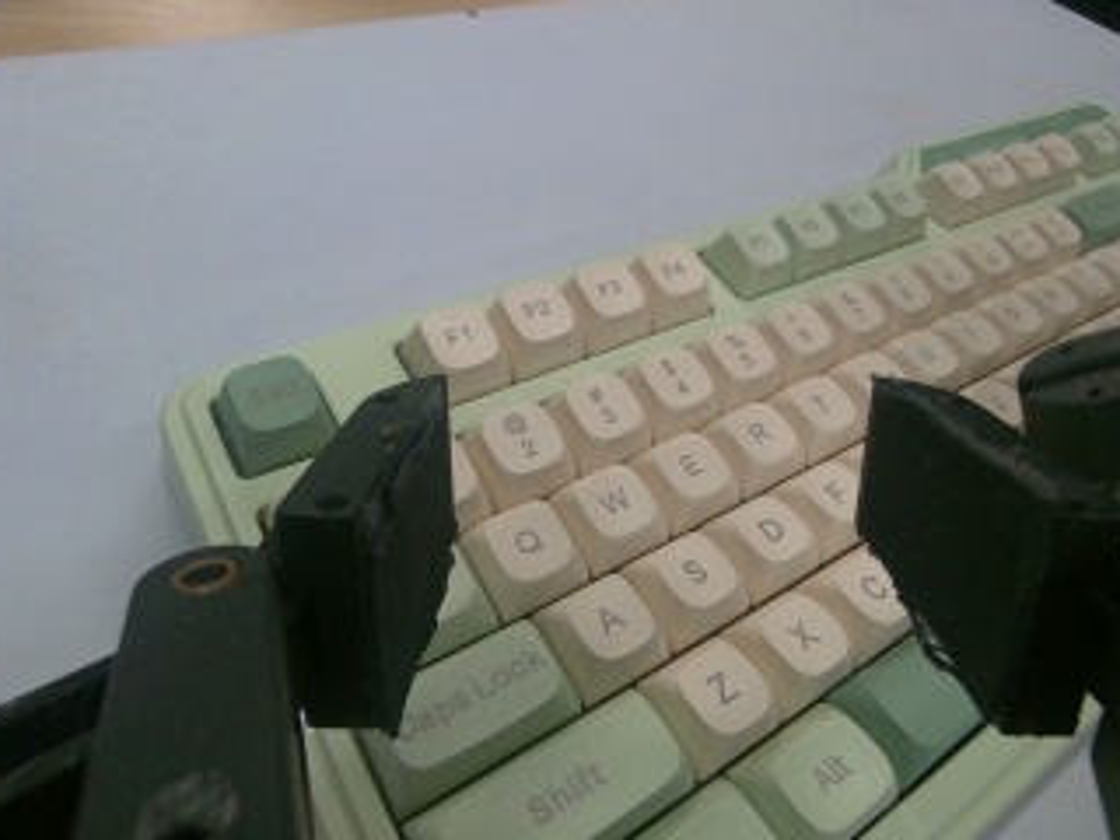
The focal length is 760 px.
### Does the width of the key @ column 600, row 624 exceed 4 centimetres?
No.

